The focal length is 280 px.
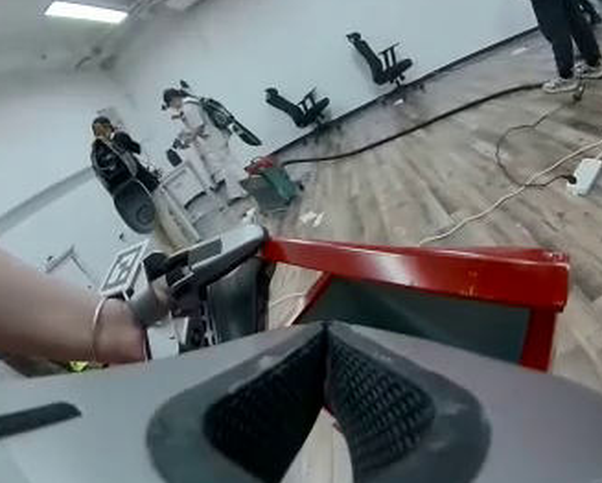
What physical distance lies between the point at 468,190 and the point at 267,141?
3.72m

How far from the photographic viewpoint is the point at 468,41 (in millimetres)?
3074

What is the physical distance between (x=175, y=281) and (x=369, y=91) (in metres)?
4.34

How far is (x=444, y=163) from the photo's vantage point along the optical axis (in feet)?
4.95

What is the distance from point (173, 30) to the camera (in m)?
3.49

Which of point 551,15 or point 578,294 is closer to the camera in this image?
point 578,294

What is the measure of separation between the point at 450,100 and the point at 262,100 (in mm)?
2851

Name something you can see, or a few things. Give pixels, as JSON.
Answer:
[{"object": "lid", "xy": [415, 264]}]

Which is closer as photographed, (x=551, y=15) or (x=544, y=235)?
(x=544, y=235)

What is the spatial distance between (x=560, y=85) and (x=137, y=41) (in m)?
5.73

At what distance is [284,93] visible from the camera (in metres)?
3.90

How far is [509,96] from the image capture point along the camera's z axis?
1.68 metres

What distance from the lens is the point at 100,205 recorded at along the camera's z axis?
3456mm

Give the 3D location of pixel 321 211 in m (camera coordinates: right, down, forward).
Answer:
(0.140, -0.209, 1.933)

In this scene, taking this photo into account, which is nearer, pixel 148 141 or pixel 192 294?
pixel 192 294

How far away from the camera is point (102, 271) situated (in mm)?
3240

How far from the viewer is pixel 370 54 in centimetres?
322.5

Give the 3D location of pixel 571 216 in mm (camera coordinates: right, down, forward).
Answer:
(968, -46, 740)
